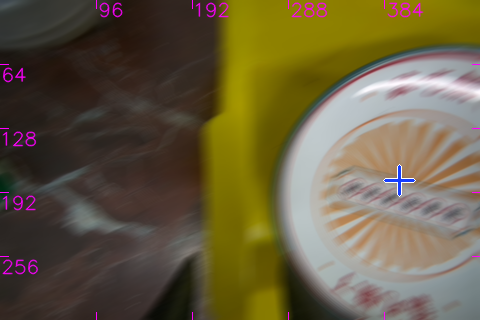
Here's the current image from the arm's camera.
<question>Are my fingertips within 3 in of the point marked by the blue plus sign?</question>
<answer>No</answer>
